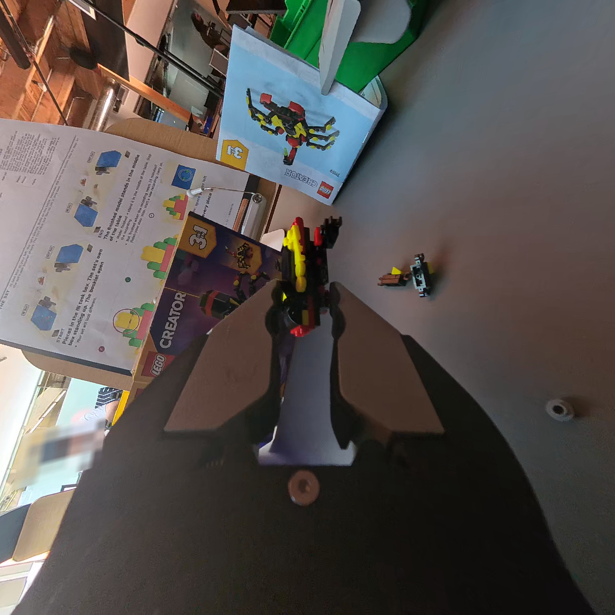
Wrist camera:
**Question:** So which is further, the point at column 188, row 251 or the point at column 244, row 441?
**Answer:** The point at column 188, row 251.

**Question:** What distance separates the point at column 502, row 445 from the camera?
**Answer:** Approx. 2.4 in.

**Question:** Checking: how far is the point at column 429, row 126 from my camera right now?
**Answer:** Approx. 8.4 in.

**Question:** So how far away from us is the point at column 203, row 409 in this picture?
**Answer:** Approx. 2.7 in.

